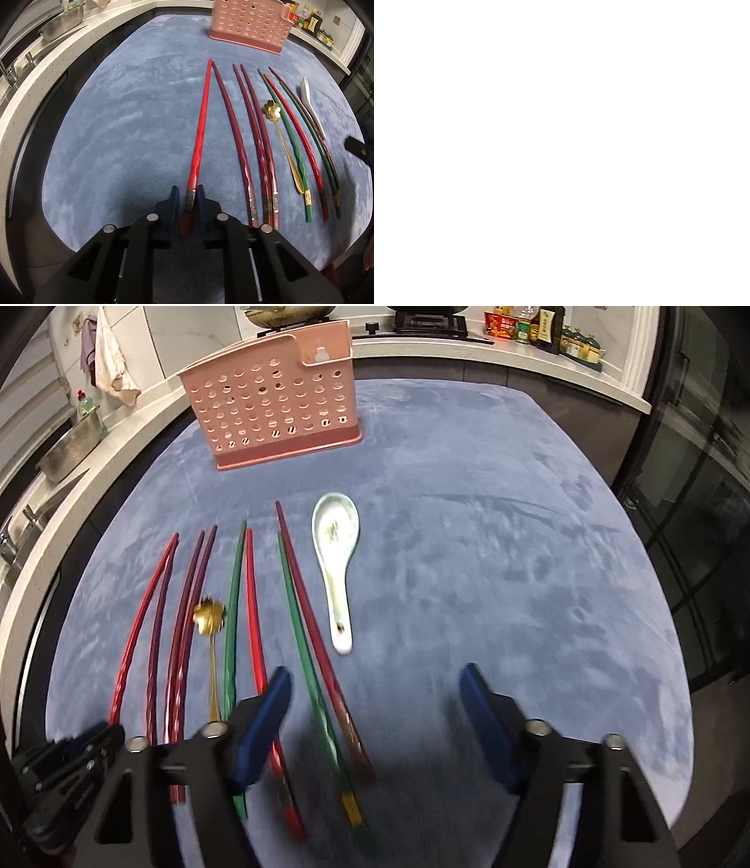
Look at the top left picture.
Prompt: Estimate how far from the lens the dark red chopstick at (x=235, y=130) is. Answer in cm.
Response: Approximately 14.6 centimeters

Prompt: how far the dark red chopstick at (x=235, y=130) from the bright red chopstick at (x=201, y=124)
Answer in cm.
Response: Approximately 3.7 centimeters

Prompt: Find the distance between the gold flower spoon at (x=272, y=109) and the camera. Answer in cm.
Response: Approximately 14.8 centimeters

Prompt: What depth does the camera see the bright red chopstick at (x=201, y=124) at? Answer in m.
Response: Approximately 0.149 meters

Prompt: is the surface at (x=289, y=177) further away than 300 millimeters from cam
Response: No

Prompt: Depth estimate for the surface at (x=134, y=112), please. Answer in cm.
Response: Approximately 15.6 centimeters

